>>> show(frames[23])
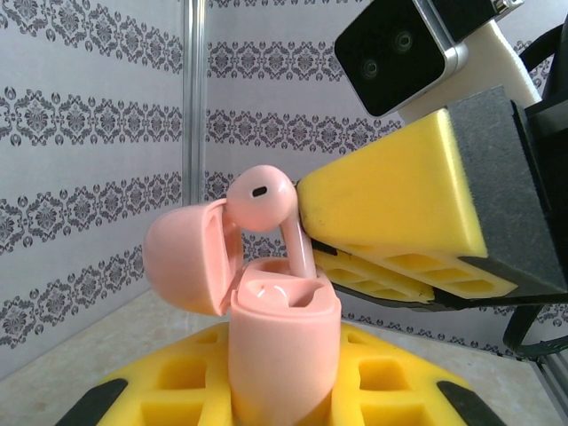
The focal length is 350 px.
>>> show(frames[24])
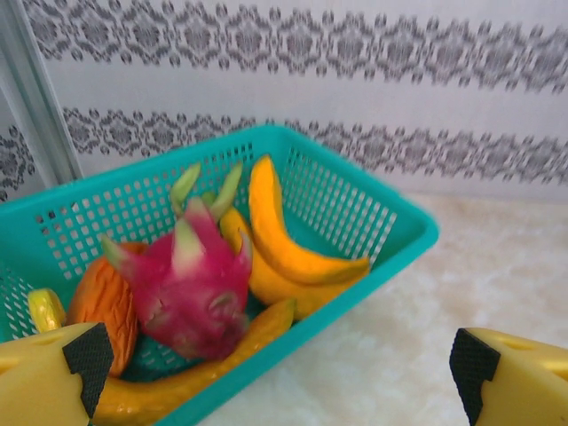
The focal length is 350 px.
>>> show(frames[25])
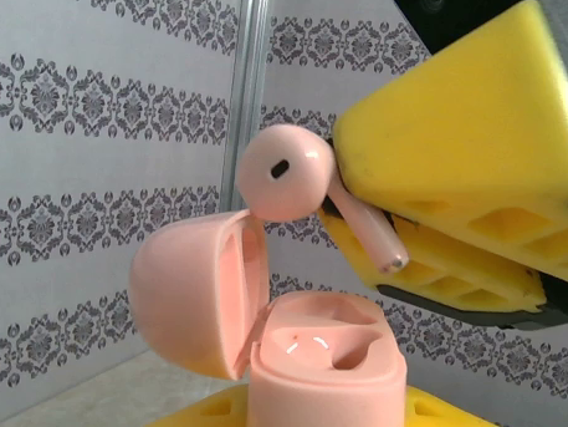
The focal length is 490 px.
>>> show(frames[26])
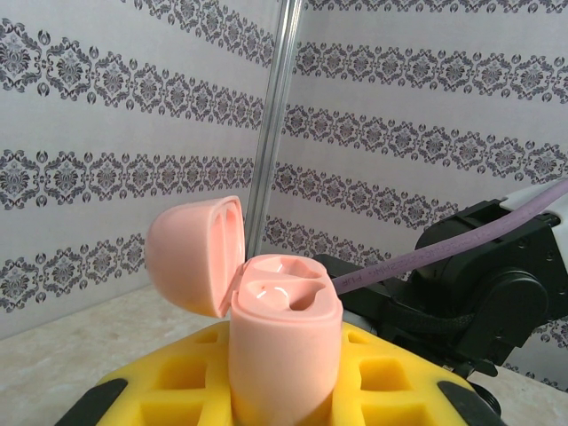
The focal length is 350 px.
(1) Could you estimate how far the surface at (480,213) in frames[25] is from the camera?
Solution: 7.7 centimeters
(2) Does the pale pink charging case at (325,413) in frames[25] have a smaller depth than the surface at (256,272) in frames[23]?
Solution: yes
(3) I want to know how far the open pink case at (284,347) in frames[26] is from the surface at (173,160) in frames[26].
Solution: 58.9 centimeters
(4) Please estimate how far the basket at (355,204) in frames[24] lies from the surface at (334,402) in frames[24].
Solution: 19.9 centimeters
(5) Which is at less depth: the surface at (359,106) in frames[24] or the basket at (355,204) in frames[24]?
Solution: the basket at (355,204) in frames[24]
